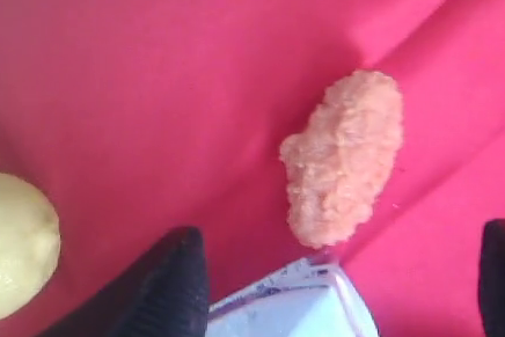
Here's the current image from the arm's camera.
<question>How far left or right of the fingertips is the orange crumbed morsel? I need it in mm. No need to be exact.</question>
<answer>Probably 3 mm right.</answer>
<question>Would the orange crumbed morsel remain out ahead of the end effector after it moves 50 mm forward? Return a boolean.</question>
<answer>True</answer>
